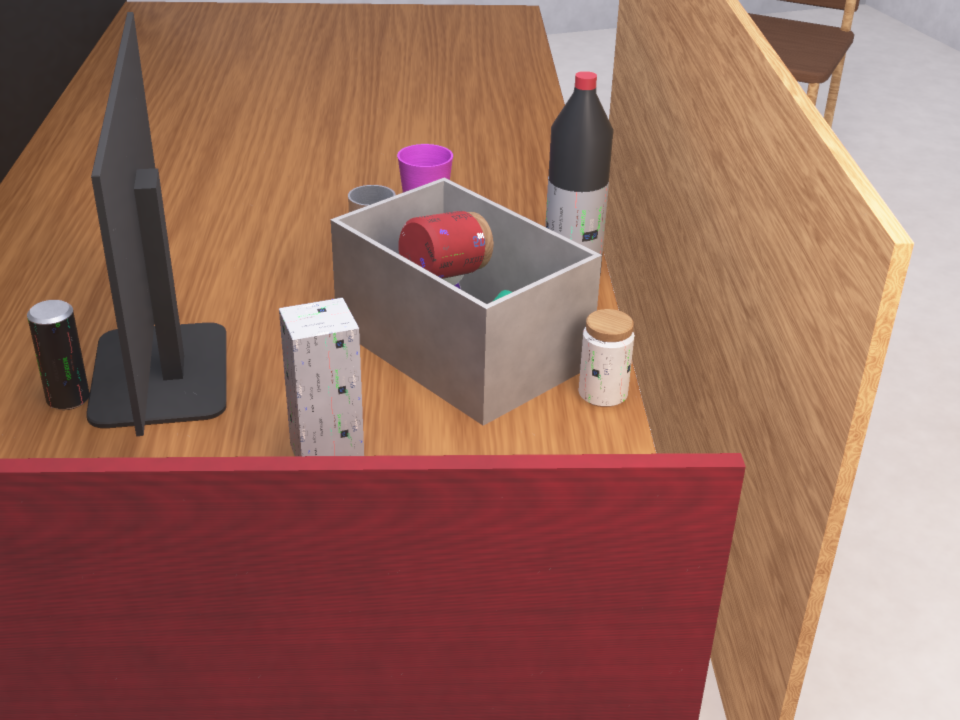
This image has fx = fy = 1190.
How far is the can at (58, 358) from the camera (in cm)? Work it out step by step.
Actual size: about 14.0 cm
Edge pixels: (47, 300), (69, 409)
Size in the image = sqrt((69 - 47)^2 + (409 - 300)^2) = 111 px
Distance = focal length * actual size / size in the image = 1190 * 14.0 / 111 = 150.1 cm
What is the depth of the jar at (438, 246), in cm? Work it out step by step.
Actual size: about 12.3 cm
Edge pixels: (399, 252), (492, 238)
Size in the image = sqrt((492 - 399)^2 + (252 - 238)^2) = 94 px
Distance = focal length * actual size / size in the image = 1190 * 12.3 / 94 = 155.7 cm
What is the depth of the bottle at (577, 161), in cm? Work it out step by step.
Actual size: about 8.5 cm
Edge pixels: (549, 159), (609, 164)
Size in the image = sqrt((609 - 549)^2 + (164 - 159)^2) = 60 px
Distance = focal length * actual size / size in the image = 1190 * 8.5 / 60 = 168.6 cm
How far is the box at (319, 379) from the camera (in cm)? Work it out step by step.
Actual size: about 8.9 cm
Edge pixels: (285, 382), (360, 376)
Size in the image = sqrt((360 - 285)^2 + (382 - 376)^2) = 75 px
Distance = focal length * actual size / size in the image = 1190 * 8.9 / 75 = 141.2 cm
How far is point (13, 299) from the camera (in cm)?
170.7
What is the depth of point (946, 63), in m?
4.501
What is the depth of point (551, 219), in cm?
173.3
